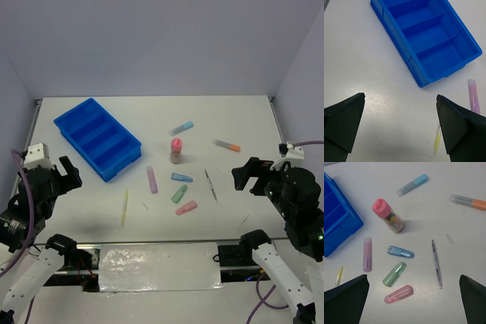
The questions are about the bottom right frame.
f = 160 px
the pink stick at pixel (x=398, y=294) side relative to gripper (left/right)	left
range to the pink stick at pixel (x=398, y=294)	17.3 inches
